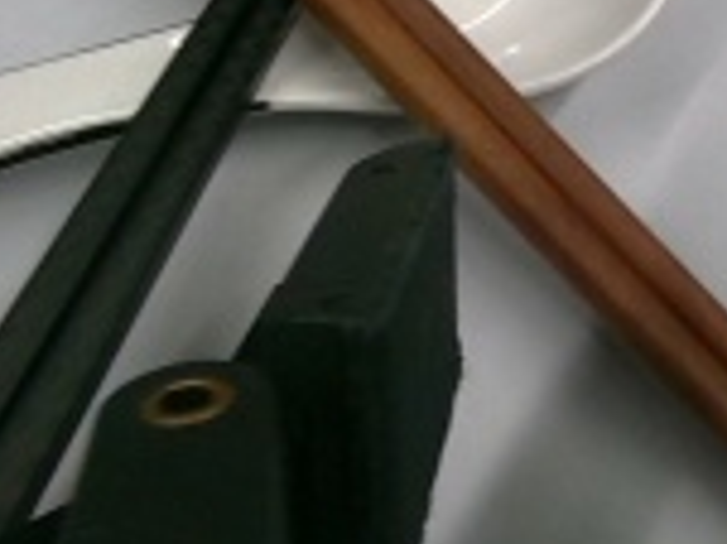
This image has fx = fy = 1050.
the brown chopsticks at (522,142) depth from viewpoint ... 5.1 inches
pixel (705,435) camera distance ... 5.5 inches
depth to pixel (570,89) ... 6.5 inches
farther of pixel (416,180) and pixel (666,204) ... pixel (666,204)
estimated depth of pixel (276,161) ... 6.3 inches
